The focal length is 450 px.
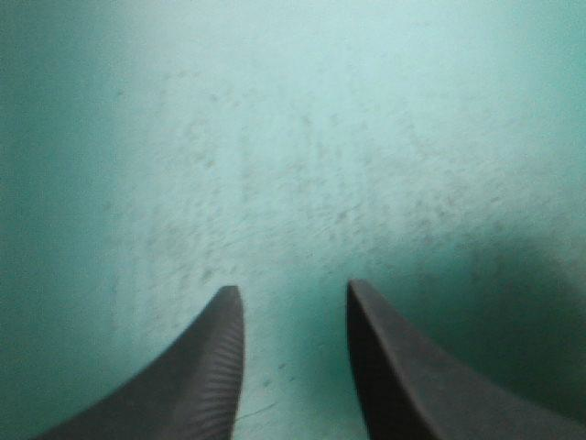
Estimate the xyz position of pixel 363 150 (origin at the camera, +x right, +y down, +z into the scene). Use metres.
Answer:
(0.051, -0.032, 0.310)

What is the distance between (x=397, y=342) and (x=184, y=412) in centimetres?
4.0

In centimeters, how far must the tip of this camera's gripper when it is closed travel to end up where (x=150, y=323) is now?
17.2

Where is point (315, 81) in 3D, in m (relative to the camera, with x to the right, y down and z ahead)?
(0.019, -0.083, 0.325)

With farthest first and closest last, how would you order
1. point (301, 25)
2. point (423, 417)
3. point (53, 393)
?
point (301, 25), point (53, 393), point (423, 417)

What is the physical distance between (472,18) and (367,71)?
91mm

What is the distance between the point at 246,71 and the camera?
1.063 feet

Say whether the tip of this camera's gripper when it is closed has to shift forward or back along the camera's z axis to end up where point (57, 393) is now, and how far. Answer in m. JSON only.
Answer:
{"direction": "forward", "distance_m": 0.126}

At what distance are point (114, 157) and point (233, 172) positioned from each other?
0.244ft

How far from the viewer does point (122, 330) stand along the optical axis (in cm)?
26.1

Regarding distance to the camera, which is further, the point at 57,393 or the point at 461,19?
the point at 461,19

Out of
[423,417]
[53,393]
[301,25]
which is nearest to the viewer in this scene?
[423,417]

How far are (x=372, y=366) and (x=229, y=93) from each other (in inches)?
10.41

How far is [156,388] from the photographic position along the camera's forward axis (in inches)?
2.84

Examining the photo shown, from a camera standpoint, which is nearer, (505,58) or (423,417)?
(423,417)

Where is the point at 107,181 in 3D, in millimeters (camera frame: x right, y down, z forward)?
(-113, -10, 282)

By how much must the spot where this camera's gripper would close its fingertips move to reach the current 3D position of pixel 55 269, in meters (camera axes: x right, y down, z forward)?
(-0.136, 0.010, 0.142)

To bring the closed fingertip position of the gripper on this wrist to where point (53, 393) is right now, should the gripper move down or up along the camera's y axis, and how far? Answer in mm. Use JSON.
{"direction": "down", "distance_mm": 74}

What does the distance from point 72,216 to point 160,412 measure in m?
0.234

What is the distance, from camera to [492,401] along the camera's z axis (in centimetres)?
6.5

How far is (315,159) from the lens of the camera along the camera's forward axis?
307 millimetres

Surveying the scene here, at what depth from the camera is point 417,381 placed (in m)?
0.072

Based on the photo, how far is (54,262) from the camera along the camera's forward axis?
262mm

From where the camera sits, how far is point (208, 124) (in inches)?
12.13

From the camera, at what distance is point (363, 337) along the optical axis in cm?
8.8

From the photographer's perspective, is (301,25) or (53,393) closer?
(53,393)

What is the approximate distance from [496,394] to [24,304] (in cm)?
25.8
